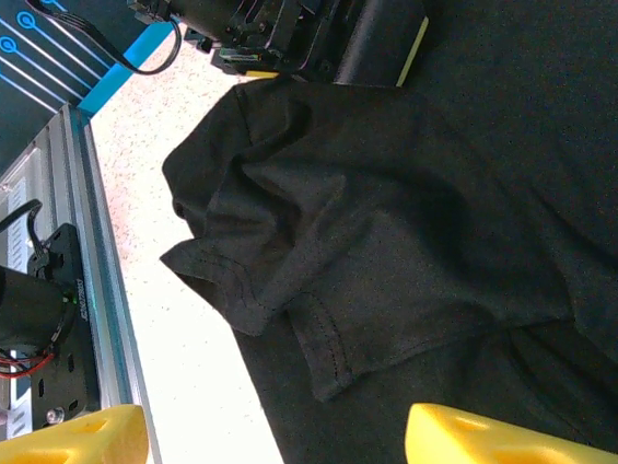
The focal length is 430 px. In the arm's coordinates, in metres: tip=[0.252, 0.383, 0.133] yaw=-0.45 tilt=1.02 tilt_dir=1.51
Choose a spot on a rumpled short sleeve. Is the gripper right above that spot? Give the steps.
Rumpled short sleeve: at (301, 251)
Spot straight below the gripper: (421, 446)
Offset right in the picture ≈ -0.039 m
Offset up in the picture ≈ 0.093 m
Picture right, in the arm's axes = (cos(yaw), sin(yaw)) = (cos(-0.45), sin(-0.45)) = (0.900, -0.435)
Picture up, in the arm's axes = (-sin(yaw), cos(yaw)) = (0.435, 0.900)
Move = offset right × picture right + offset up × picture up = -0.039 × (0.900, -0.435) + 0.093 × (0.435, 0.900) = (0.005, 0.101) m
Goal = tip + move = (0.252, 0.383) + (0.005, 0.101) = (0.257, 0.484) m
Length of the move = √(0.005² + 0.101²) = 0.101 m
Lined up (within 0.02 m)? 0.101 ≥ 0.02, so no
